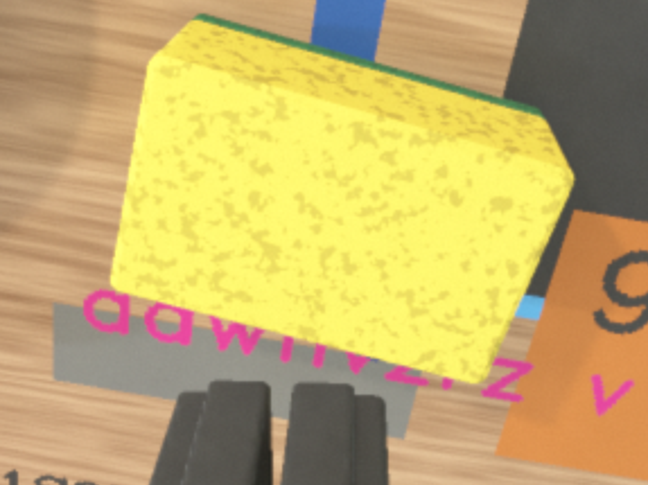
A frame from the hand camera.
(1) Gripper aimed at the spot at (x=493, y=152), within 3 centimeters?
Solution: no
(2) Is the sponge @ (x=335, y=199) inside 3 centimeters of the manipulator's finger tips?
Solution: no
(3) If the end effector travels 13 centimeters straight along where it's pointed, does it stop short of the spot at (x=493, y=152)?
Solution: no
